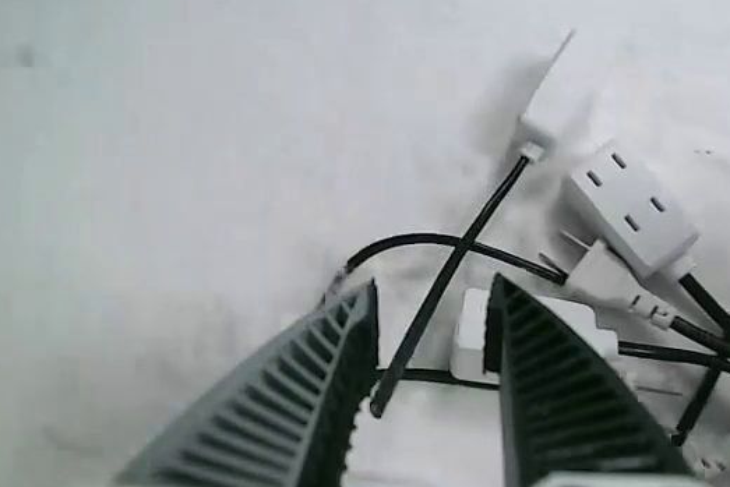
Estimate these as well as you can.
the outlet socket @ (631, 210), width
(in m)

0.026 meters.

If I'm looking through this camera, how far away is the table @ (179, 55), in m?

0.268 meters.

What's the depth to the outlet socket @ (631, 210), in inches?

8.5 inches.

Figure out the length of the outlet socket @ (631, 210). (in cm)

4.4 centimeters.

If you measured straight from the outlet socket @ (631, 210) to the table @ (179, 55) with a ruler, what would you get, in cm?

19.0 centimeters.

